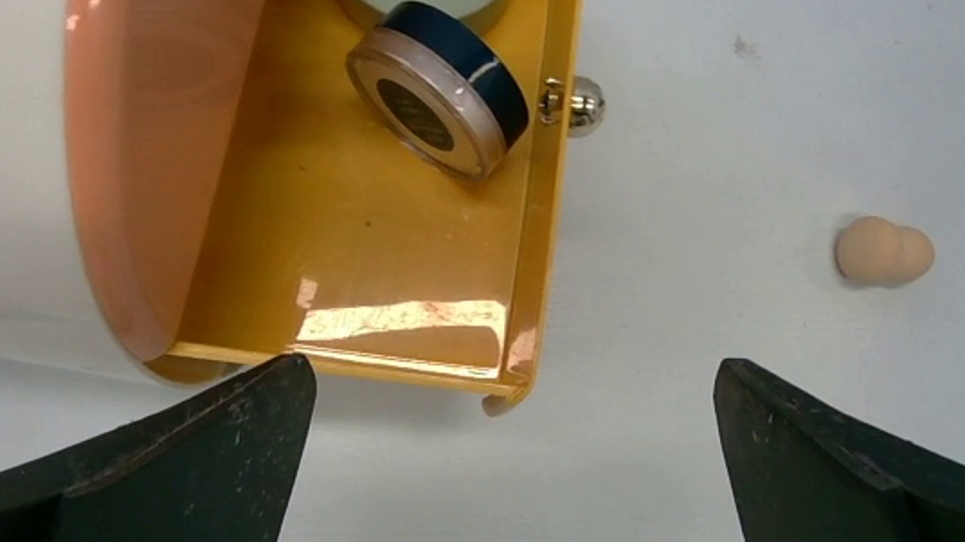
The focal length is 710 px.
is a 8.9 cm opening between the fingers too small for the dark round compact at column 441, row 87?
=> No
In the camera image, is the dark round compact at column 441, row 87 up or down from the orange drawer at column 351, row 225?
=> up
